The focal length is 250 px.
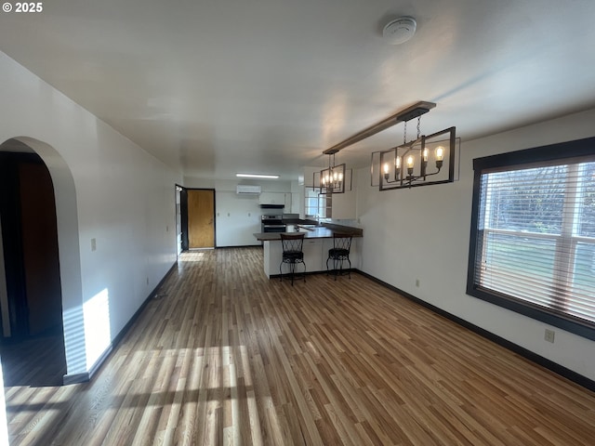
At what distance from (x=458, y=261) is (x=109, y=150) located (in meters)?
4.44

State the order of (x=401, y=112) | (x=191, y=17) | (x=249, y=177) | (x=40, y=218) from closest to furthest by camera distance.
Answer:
(x=191, y=17), (x=401, y=112), (x=40, y=218), (x=249, y=177)

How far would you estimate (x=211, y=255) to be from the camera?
7.46 meters

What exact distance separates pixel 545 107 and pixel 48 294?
5.40m

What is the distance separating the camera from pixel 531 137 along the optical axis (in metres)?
2.52

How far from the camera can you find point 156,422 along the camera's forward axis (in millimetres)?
1744

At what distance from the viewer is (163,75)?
1.64 metres

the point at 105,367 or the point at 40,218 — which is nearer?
the point at 105,367

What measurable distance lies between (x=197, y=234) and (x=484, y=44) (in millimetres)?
8366

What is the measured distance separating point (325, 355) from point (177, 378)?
142 centimetres

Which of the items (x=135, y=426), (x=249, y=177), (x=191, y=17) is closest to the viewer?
(x=191, y=17)

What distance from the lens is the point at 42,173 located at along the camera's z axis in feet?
9.18

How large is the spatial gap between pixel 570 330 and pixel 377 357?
1.73 m

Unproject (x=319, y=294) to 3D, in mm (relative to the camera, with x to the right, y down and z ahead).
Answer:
(383, 1246, 4305)

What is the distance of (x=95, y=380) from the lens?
7.06 ft

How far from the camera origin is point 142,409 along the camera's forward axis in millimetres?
1854

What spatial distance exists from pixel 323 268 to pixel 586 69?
4.66 metres

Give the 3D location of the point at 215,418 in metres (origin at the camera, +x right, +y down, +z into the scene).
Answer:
(-0.59, 1.41, 1.77)

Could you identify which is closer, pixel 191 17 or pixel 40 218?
pixel 191 17

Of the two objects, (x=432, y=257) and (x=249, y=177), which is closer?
(x=432, y=257)

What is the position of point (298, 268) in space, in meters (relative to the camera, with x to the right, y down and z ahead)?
(0.03, 0.98, 5.36)

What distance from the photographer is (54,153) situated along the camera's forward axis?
186 centimetres

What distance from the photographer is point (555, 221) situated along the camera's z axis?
7.85 feet
